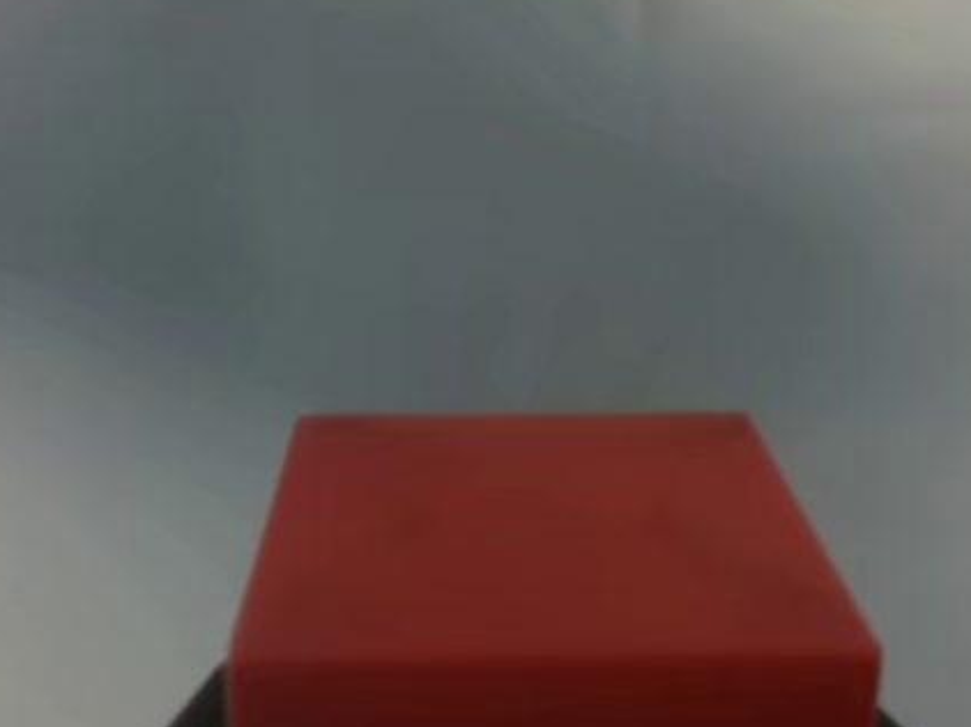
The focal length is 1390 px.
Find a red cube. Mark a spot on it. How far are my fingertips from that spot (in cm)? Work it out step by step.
Where the fingertips would meet: pixel (536, 721), depth: about 12.4 cm
Red cube: pixel (553, 626), depth: about 8.8 cm
Forward = object depth - fingertip depth = 8.8 - 12.4 = -3.6 cm
Right of the fingertips: about 0.0 cm
Down from the fingertips: about -1.5 cm
Distance = sqrt(forward^2 + right^2 + down^2) = sqrt((-3.6)^2 + 0.0^2 + (-1.5)^2) = 3.9 cm
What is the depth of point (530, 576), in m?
0.094
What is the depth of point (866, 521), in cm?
18.5
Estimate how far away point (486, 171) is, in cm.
17.1
